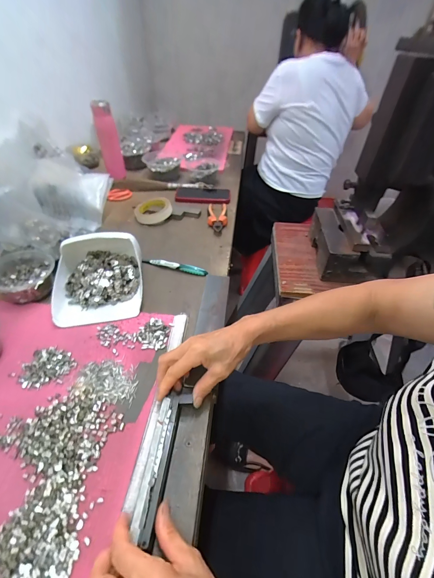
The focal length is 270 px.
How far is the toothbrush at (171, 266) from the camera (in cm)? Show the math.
Edges: (143, 259), (207, 275)
Real span across the line of sight ≈ 14.4 cm
Span in the image = sqrt((207 - 143)^2 + (275 - 259)^2) = 66 px
Depth = focal length * real span / span in the image = 270 * 14.4 / 66 = 58.9 cm
